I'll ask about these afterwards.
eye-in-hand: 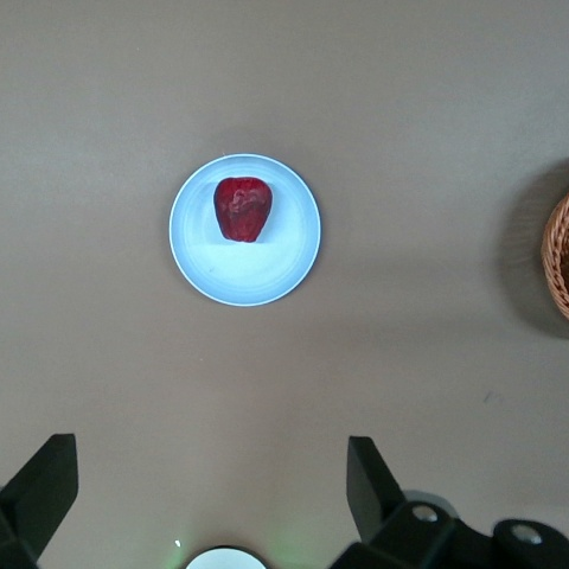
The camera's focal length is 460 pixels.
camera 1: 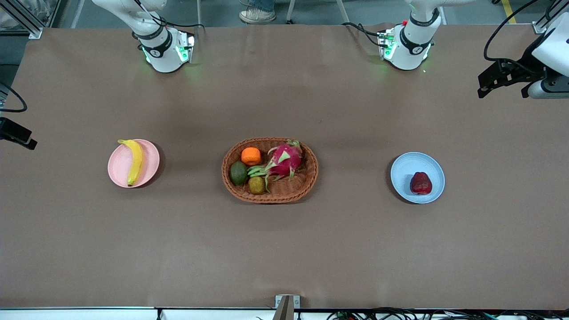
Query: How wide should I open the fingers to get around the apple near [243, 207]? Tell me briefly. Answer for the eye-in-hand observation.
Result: About 2.6 inches.
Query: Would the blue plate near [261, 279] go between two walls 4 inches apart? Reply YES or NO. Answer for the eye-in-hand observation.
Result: NO
